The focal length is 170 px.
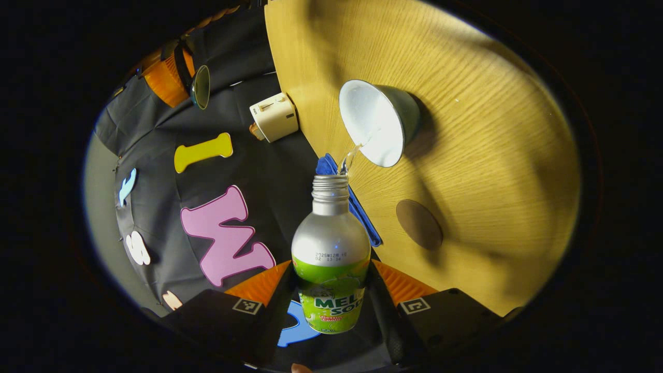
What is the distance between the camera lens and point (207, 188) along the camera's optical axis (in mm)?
513

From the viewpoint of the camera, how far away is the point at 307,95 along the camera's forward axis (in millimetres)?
351

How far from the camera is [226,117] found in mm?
639

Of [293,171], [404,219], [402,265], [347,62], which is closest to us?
[347,62]

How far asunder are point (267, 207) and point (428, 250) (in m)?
0.500

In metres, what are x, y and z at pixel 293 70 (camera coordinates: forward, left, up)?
(0.318, 0.106, 0.348)

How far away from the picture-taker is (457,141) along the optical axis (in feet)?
0.310

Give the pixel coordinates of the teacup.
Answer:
[381,122]

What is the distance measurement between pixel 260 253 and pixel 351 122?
1.692 ft

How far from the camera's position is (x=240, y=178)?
1.837 feet

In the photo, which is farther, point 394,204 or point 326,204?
point 394,204

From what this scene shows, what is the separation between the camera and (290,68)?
13.01 inches

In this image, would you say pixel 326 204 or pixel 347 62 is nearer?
pixel 326 204

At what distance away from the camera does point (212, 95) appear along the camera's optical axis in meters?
0.603

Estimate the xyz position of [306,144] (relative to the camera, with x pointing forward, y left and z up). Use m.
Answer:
(0.700, 0.123, 0.221)

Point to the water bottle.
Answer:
(330,244)

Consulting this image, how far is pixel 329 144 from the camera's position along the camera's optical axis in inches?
16.74

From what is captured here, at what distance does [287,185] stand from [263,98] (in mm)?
550

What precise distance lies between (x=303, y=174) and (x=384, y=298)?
593 millimetres
